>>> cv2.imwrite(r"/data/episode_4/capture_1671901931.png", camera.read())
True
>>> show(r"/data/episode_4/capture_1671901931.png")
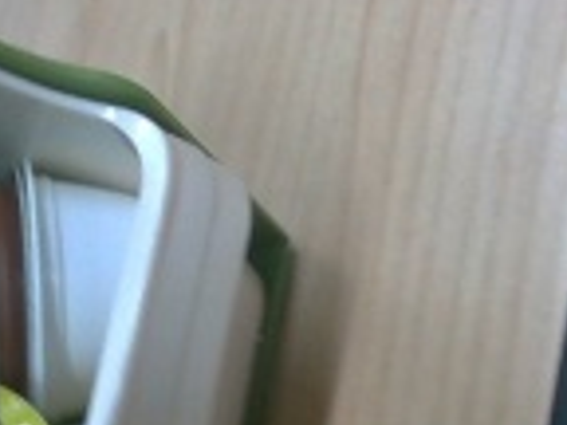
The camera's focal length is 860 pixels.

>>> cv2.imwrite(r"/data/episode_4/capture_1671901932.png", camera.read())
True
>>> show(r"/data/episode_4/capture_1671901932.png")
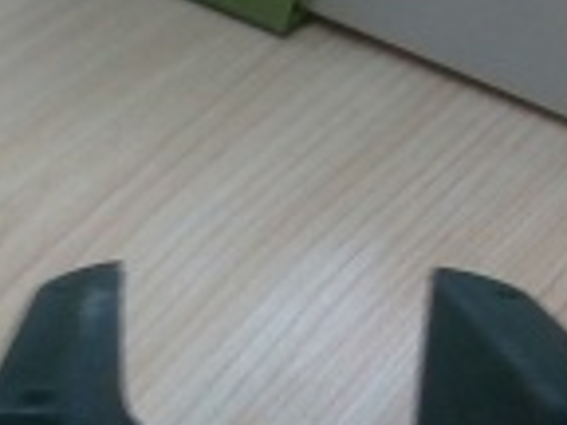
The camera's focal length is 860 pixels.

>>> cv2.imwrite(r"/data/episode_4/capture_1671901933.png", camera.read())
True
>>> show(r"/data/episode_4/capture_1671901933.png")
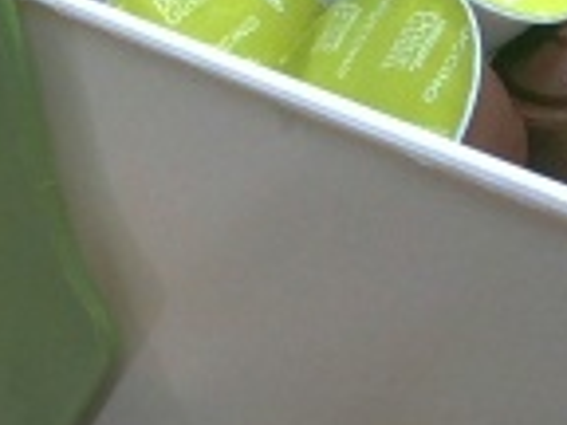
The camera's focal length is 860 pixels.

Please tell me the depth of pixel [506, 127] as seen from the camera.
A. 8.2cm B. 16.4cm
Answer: B
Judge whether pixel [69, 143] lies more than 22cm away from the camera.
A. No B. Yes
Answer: A
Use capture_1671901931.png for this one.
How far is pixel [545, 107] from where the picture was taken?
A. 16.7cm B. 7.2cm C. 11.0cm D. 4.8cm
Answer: A
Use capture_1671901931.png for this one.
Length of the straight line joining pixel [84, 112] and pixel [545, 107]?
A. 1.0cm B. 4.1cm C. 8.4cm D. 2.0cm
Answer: C
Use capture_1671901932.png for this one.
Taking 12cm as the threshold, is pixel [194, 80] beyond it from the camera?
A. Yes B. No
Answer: A
